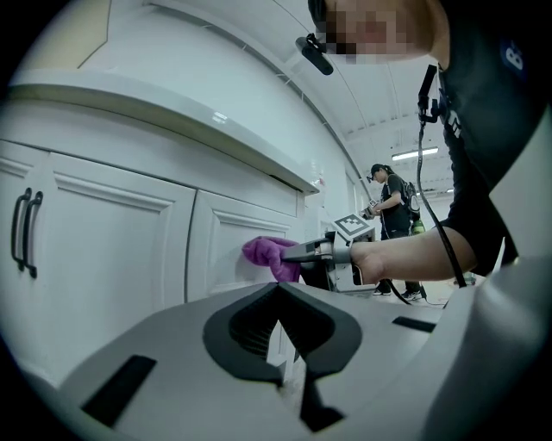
Which is at less depth: the surface at (235, 224) or the surface at (315, 103)?

surface at (235, 224)

Is the surface at (262, 117) more remote from the camera than the surface at (246, 197)? True or false?

True

Tell me the distance between the camera and the surface at (204, 211). [centimetres] Digits only.

22

distance camera the surface at (356, 191)
[centimetres] Digits only.

389

Say the depth of the surface at (294, 136). [centimetres] Digits only.

134

I'd like to know the distance between the surface at (235, 224) and the surface at (356, 191). [centimetres] Digits only.

466

